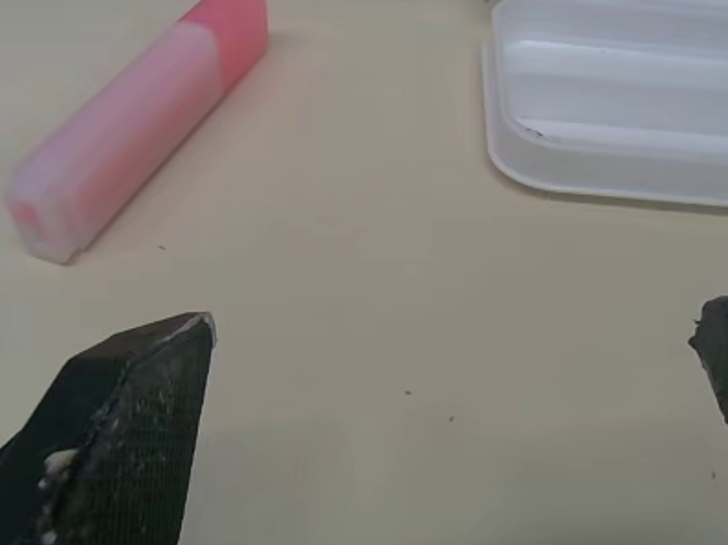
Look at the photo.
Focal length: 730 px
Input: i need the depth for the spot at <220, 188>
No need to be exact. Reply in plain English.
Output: I'd estimate 9 in.
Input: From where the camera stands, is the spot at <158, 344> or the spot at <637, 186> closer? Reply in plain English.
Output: It looks like the spot at <158, 344> is nearer.
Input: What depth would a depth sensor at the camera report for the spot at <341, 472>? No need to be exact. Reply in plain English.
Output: 6 in.
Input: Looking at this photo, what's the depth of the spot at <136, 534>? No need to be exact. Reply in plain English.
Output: It's 3 in away.
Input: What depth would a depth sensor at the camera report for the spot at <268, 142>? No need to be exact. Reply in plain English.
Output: The camera is 9 in from the spot at <268, 142>.
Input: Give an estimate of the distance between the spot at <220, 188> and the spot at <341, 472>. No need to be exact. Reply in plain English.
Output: That's roughly 4 in.
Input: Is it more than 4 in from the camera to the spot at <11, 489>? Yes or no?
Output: no
